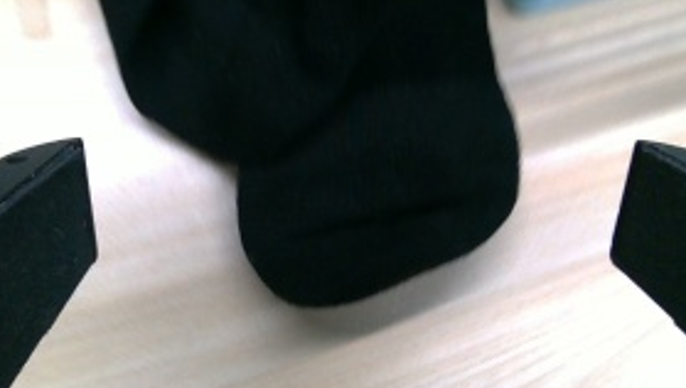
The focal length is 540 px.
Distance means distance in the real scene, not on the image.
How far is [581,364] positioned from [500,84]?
0.299ft

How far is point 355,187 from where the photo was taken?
0.165m

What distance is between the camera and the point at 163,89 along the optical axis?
0.166 metres

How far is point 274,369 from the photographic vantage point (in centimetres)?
15.3

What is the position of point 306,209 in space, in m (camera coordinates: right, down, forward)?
(-0.011, 0.005, 0.161)

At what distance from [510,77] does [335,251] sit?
0.087 metres

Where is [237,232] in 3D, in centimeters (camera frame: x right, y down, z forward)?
(-3.2, 1.1, 16.1)

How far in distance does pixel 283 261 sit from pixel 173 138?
5.3 centimetres

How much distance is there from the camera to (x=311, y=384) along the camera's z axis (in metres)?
0.153

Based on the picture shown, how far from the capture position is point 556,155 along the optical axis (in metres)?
0.180

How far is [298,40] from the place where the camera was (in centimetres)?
17.1

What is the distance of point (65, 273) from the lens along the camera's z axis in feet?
0.276

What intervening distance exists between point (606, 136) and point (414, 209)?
0.074 metres

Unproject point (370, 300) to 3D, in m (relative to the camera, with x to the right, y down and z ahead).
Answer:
(0.008, 0.031, 0.161)

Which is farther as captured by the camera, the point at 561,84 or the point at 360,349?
the point at 561,84

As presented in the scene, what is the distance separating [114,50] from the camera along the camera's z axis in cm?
16.7

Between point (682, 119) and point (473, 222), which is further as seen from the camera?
point (682, 119)

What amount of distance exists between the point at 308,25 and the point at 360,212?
62 mm

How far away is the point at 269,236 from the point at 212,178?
0.088 feet

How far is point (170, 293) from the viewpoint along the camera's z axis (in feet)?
0.507

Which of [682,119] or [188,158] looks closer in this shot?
[188,158]
